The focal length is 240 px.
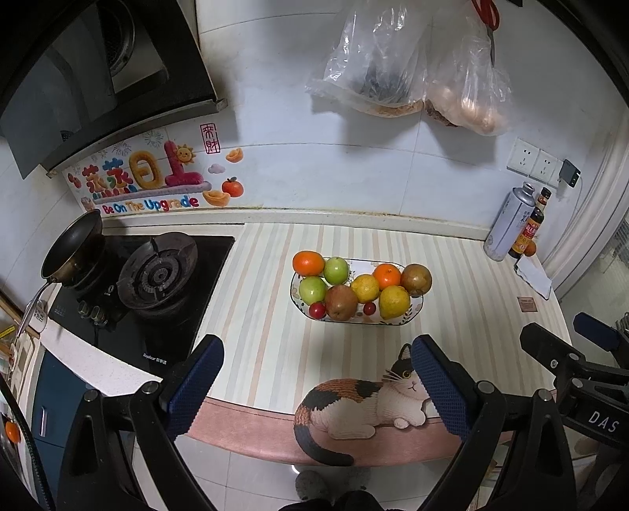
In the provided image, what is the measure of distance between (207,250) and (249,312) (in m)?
0.232

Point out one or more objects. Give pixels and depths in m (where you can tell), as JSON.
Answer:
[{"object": "patterned oval plate", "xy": [415, 313], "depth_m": 0.448}, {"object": "gas stove", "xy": [157, 271], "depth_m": 0.531}, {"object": "black pan", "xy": [73, 244]}]

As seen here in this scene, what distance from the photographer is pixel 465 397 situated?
2.51 inches

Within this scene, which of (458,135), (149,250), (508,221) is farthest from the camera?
(149,250)

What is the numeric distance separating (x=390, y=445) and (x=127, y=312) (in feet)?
2.130

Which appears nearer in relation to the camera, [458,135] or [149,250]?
[458,135]

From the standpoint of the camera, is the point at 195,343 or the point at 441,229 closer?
the point at 195,343

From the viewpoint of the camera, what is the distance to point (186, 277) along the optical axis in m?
0.499

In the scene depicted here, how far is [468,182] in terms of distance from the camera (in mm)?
494

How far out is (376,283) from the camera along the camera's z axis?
45.6 centimetres

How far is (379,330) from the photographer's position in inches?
17.88

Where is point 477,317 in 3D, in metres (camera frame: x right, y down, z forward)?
(0.369, 0.115, 0.458)

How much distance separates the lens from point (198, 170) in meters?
0.546

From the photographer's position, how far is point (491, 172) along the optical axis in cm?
45.4

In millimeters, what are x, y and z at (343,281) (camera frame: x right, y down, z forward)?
(55, 29, 493)

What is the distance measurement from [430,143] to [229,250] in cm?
55.2

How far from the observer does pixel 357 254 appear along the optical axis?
1.915 feet

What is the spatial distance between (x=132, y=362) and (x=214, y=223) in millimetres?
455
